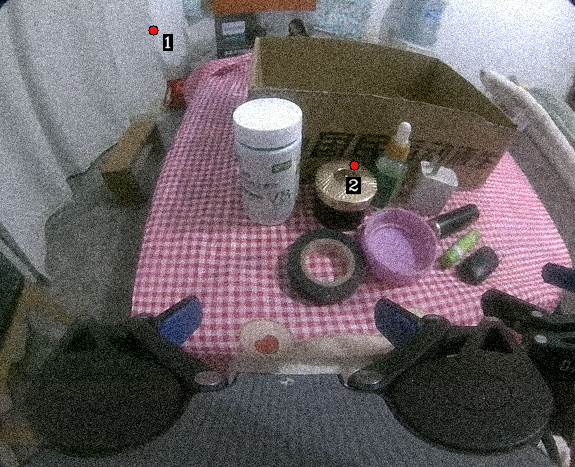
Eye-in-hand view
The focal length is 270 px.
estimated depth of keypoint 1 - 879 mm
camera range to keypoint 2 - 249 mm
